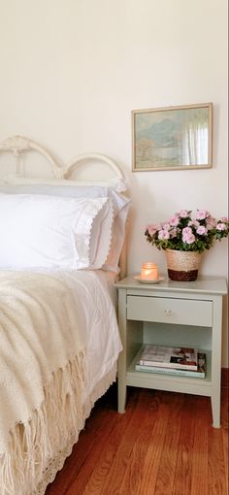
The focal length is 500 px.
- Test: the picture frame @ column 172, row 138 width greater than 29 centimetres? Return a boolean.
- true
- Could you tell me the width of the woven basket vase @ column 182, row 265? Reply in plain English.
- The real-world width of the woven basket vase @ column 182, row 265 is close to 16 centimetres.
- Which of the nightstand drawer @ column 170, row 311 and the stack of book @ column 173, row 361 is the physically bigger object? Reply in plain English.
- Comparing the nightstand drawer @ column 170, row 311 with the stack of book @ column 173, row 361 by longest dimension, the larger is the nightstand drawer.
